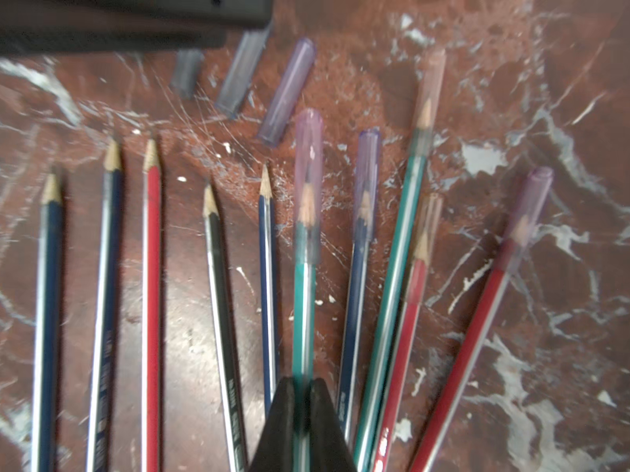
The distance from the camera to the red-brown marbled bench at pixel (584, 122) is 133 millimeters.
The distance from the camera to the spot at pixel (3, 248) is 119 millimeters.
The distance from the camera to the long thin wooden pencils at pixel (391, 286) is 122 millimeters.
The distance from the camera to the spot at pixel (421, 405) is 127 millimeters.
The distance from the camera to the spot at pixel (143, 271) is 115 millimeters.
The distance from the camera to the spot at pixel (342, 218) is 127 millimeters.
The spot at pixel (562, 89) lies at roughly 133 millimeters from the camera.
